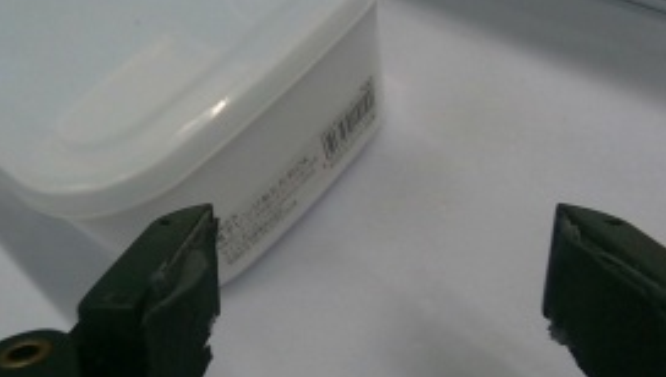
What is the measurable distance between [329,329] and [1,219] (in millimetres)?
135

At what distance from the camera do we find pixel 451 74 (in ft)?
0.66

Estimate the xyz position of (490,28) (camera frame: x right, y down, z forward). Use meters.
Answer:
(0.062, -0.063, 0.211)

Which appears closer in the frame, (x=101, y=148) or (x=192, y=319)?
(x=192, y=319)

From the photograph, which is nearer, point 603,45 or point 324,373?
point 324,373

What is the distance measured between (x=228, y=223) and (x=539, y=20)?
146 mm

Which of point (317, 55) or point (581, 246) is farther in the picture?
point (317, 55)

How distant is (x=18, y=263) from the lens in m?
0.18

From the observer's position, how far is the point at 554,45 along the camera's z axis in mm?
198

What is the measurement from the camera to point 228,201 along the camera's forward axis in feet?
0.46

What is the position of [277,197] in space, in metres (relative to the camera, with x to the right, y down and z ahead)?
(-0.016, 0.003, 0.157)

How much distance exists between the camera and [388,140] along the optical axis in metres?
0.19

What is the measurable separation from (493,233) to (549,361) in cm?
4.0

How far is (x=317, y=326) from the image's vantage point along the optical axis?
152 millimetres

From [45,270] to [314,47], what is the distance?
124 millimetres

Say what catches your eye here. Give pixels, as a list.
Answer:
- box (148, 74)

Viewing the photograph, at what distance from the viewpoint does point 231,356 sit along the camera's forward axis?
152mm

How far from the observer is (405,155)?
0.18 metres
